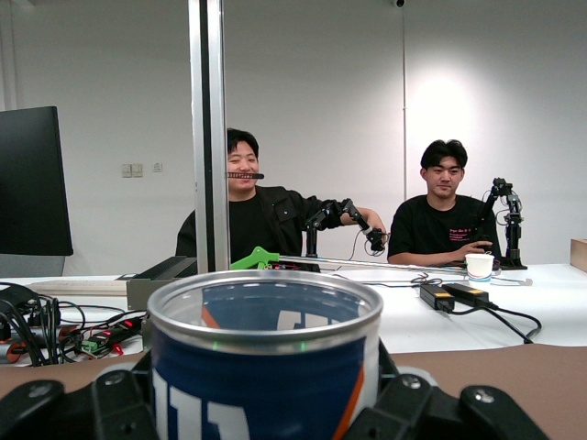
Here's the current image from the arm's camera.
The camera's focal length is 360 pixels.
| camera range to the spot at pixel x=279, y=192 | 162.1 cm |
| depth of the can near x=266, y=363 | 9.1 cm |
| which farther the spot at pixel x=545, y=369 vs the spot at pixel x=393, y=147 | the spot at pixel x=393, y=147 |
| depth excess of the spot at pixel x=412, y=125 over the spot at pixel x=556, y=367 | 288.9 cm |
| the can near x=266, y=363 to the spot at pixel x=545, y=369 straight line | 54.8 cm |
